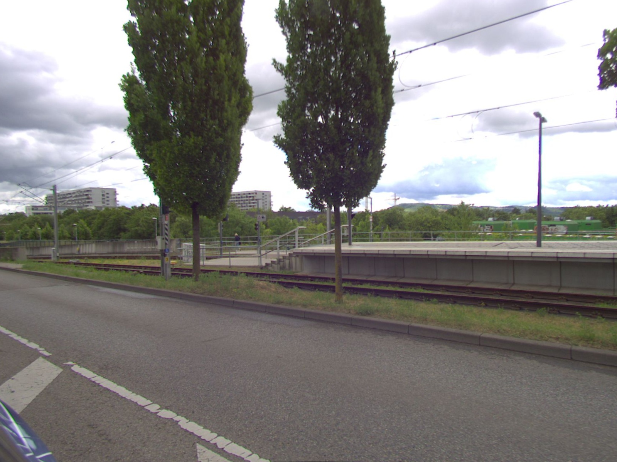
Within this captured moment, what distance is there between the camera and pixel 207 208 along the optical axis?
38.2 feet

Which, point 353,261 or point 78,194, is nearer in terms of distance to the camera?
point 353,261

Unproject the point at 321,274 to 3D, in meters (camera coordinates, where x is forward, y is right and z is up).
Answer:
(15.49, 0.55, -1.71)

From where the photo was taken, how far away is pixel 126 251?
4241cm

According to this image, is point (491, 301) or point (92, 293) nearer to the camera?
point (491, 301)

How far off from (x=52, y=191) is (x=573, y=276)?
4562 cm

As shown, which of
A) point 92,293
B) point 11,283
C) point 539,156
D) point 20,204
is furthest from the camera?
point 20,204

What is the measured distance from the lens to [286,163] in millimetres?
8230

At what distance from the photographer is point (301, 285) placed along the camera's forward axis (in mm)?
12944

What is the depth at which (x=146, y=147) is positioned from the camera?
11.1 m

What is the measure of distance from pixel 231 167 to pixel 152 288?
4.06m

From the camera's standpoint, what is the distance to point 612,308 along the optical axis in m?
7.63

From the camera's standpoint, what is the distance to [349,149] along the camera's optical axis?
7555 millimetres

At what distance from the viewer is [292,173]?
8363mm

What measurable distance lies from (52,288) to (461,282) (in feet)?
42.3

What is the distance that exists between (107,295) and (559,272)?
40.7 feet

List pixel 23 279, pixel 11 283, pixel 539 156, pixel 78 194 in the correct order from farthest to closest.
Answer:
pixel 78 194, pixel 23 279, pixel 11 283, pixel 539 156

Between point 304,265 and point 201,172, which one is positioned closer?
point 201,172

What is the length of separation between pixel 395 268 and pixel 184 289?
7520 mm

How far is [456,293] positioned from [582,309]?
3.26 m

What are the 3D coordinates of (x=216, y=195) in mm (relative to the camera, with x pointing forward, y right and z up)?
(11604, -2749, 1041)

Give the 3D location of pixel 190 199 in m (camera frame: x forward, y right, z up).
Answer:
(11.29, -3.43, 0.90)

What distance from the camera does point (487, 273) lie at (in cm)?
1183
